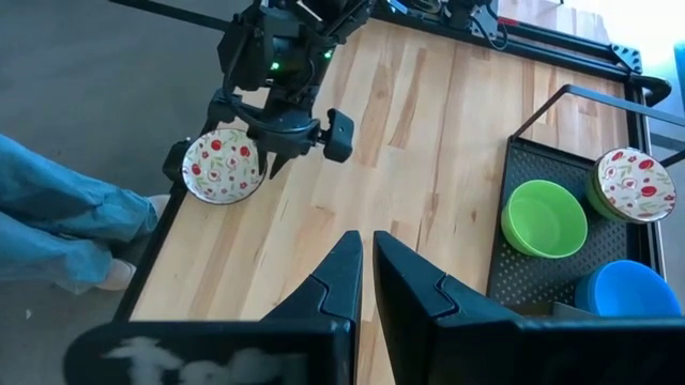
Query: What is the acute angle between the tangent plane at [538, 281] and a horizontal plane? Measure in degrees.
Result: approximately 1°
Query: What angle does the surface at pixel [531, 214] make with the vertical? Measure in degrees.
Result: approximately 87°
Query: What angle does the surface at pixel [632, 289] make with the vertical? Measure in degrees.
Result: approximately 35°
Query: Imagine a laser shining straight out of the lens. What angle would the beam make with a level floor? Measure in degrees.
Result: approximately 67°
